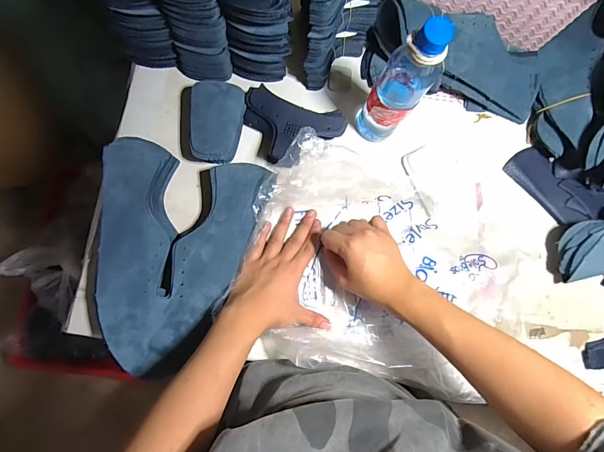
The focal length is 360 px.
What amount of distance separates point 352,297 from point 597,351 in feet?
1.20

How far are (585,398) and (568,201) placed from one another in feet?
1.21

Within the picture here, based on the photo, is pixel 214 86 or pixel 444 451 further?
pixel 214 86

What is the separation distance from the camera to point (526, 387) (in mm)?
315

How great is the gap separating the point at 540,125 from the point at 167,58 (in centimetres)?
58.1

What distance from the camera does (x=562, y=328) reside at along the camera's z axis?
0.55 m

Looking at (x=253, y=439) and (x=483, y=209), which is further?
(x=483, y=209)

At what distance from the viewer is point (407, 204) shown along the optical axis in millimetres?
525

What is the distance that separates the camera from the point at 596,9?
0.58 metres

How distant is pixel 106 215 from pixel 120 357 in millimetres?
182

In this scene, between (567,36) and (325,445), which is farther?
(567,36)

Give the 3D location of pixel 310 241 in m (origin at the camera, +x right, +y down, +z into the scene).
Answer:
(0.012, 0.023, 0.520)

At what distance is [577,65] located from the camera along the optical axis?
55.2cm

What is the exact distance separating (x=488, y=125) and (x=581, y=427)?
449 mm

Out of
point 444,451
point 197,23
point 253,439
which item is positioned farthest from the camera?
point 197,23

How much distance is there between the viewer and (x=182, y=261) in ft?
1.55

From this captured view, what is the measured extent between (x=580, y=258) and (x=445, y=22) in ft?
1.25

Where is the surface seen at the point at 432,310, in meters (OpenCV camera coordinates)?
(0.144, 0.094, 0.402)

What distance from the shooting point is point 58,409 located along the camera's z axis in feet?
4.40

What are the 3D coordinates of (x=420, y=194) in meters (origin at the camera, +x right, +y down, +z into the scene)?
(0.177, -0.047, 0.542)

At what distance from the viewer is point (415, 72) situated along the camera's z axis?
430mm

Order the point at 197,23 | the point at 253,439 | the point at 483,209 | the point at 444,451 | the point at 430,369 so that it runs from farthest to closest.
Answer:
the point at 483,209 → the point at 430,369 → the point at 197,23 → the point at 444,451 → the point at 253,439

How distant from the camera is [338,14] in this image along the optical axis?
0.47 metres
